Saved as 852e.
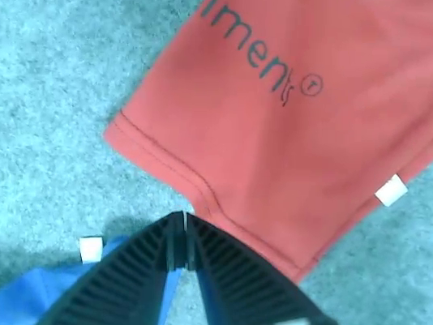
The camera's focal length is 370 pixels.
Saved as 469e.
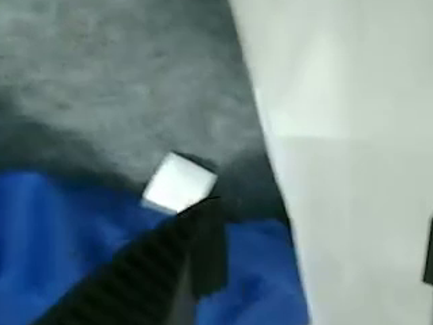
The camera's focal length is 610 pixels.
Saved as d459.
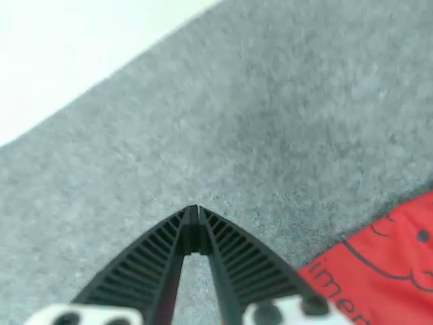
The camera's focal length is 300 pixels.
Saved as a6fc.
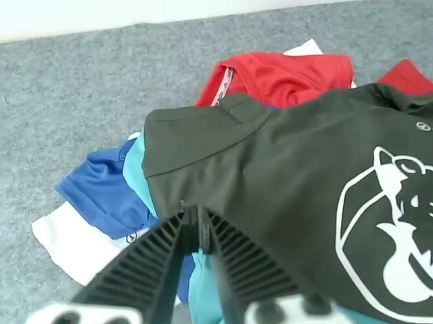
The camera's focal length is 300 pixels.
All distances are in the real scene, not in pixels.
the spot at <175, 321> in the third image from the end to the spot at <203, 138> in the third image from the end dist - 6.4 cm
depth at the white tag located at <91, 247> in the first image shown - 21.2 cm
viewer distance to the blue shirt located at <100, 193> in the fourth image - 30.6 cm
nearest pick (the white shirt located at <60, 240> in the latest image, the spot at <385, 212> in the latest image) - The spot at <385, 212> in the latest image
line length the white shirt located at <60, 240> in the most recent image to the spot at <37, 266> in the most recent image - 3.0 cm
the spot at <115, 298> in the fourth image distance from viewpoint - 8.2 cm
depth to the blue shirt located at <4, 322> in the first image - 20.2 cm
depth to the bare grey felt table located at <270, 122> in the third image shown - 26.8 cm
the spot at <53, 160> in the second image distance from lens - 16.3 cm
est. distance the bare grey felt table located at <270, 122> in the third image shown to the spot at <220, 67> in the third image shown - 7.2 cm
